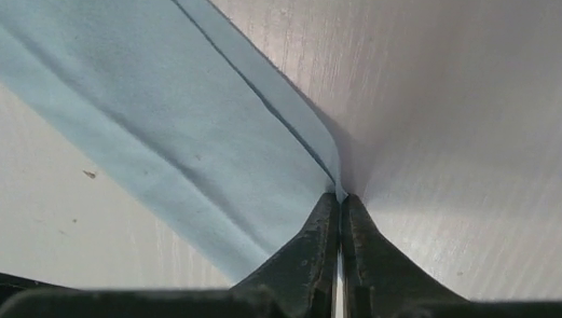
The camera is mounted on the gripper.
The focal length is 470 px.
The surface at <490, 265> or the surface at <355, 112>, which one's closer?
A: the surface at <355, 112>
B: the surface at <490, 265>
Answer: A
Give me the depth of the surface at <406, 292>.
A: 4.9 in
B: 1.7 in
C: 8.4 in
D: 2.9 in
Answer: D
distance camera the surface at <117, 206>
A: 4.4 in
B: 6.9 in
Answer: B
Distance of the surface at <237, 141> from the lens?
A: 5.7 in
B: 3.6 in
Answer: A
